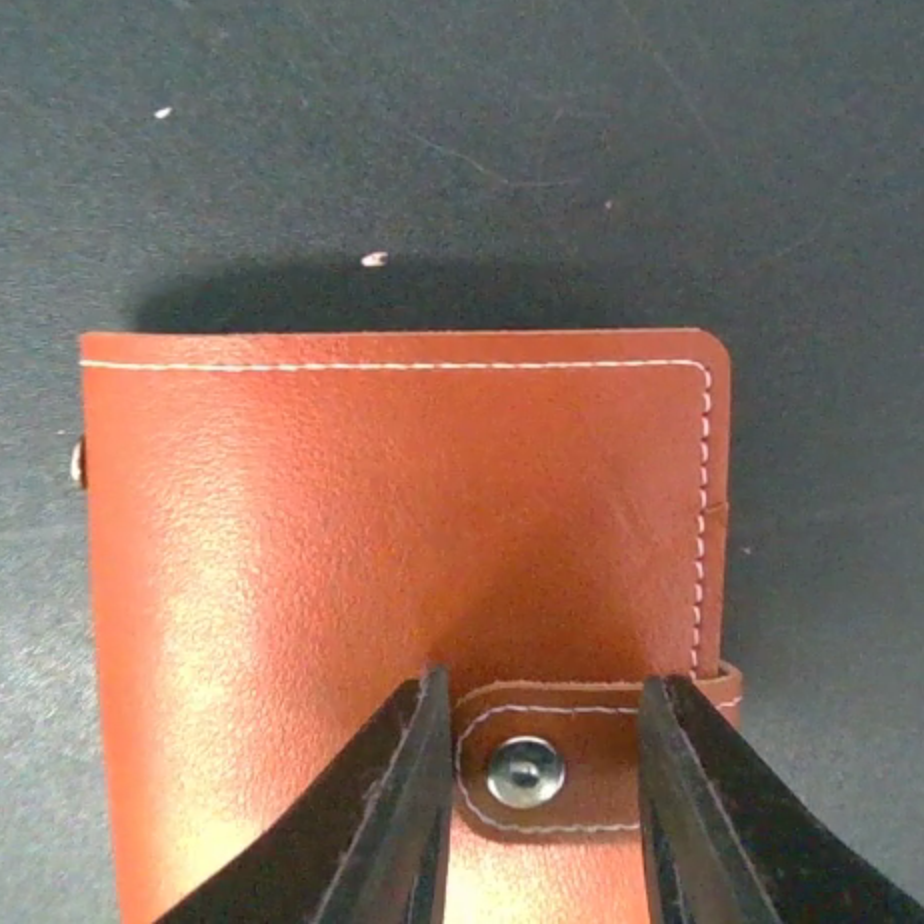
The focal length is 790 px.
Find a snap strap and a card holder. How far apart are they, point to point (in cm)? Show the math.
Snap strap: at (583, 767), depth: about 9.4 cm
Card holder: at (395, 545), depth: about 9.5 cm
Offset across the image: about 3.5 cm
Depth offset = 9.5 - 9.4 = 0.1 cm
Distance = sqrt(offset across the image^2 + depth offset^2) = sqrt(3.5^2 + 0.1^2) = 3.5 cm
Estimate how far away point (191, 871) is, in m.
0.098
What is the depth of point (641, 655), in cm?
9.8
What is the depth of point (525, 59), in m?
0.102
